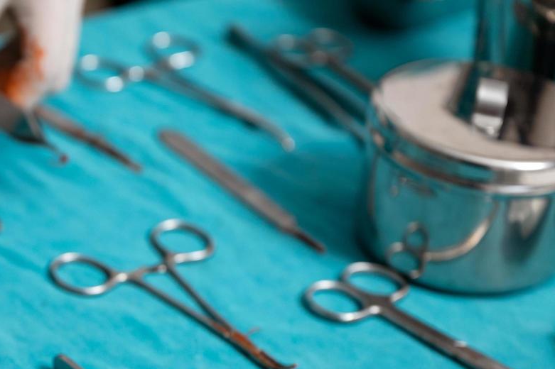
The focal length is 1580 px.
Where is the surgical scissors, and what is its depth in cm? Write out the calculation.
Position in the image: (167, 269)
Endpoints: (60, 254), (295, 365)
Span in the image = sqrt((295 - 60)^2 + (365 - 254)^2) = 260 px
Actual span: about 11.5 cm
Depth = focal length * actual span / span in the image = 1580 * 11.5 / 260 = 69.9 cm
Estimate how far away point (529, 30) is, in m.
0.740
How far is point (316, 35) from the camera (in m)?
0.888
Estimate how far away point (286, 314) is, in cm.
68.7
